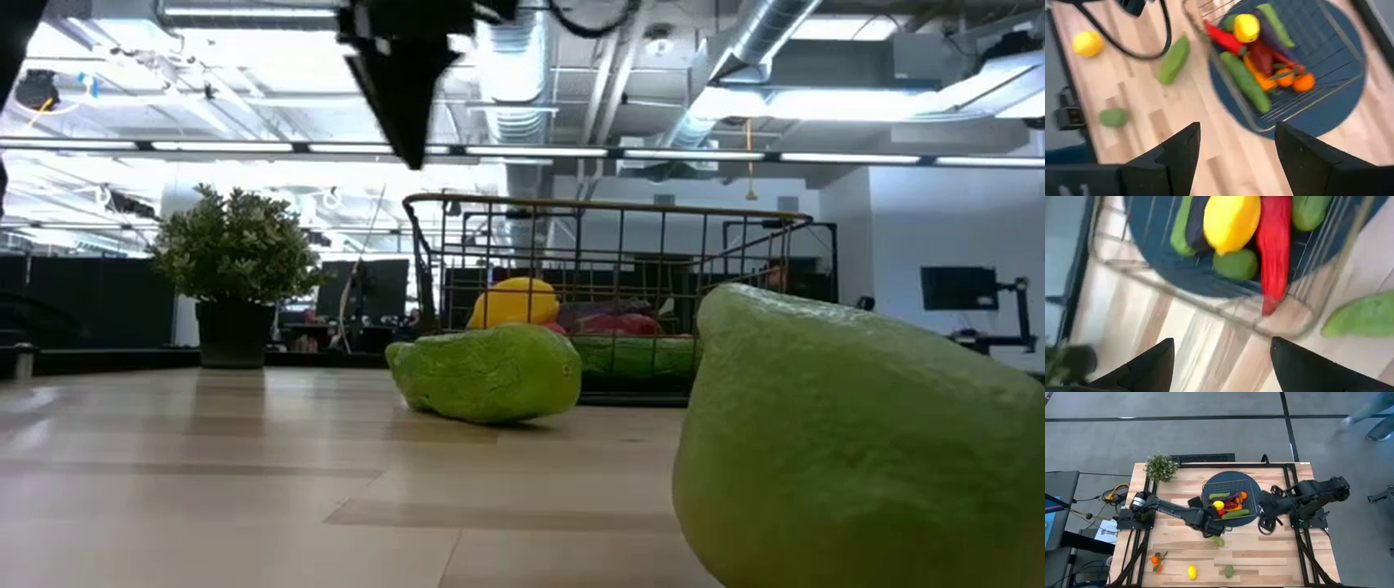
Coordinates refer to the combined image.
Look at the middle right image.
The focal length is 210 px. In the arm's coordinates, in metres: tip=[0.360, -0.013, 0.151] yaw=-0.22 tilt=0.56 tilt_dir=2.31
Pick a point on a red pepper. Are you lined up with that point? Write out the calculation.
Red pepper: at (1275, 244)
Spot straight below the gripper: (1272, 323)
Offset right in the image ≈ 0.009 m
Offset up in the image ≈ 0.083 m
Image right, in the arm's axes = (cos(yaw), sin(yaw)) = (cos(-0.22), sin(-0.22)) = (0.976, -0.218)
Image up, in the arm's axes = (-sin(yaw), cos(yaw)) = (0.218, 0.976)
Move = offset right × image right + offset up × image up = 0.009 × (0.976, -0.218) + 0.083 × (0.218, 0.976) = (0.027, 0.079) m
Goal = tip + move = (0.360, -0.013) + (0.027, 0.079) = (0.387, 0.066) m
Length of the move = √(0.027² + 0.079²) = 0.083 m
Lined up (within 0.02 m)? 0.083 ≥ 0.02, so no
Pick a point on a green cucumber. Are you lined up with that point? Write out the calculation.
Green cucumber: at (1372, 312)
Spot straight below the gripper: (1272, 323)
Offset right in the image ≈ 0.090 m
Offset up in the image ≈ 0.015 m
Image right, in the arm's axes = (cos(yaw), sin(yaw)) = (cos(-0.22), sin(-0.22)) = (0.976, -0.218)
Image up, in the arm's axes = (-sin(yaw), cos(yaw)) = (0.218, 0.976)
Move = offset right × image right + offset up × image up = 0.090 × (0.976, -0.218) + 0.015 × (0.218, 0.976) = (0.091, -0.005) m
Goal = tip + move = (0.360, -0.013) + (0.091, -0.005) = (0.451, -0.018) m
Length of the move = √(0.091² + (-0.005)²) = 0.091 m
Lined up (within 0.02 m)? 0.091 ≥ 0.02, so no
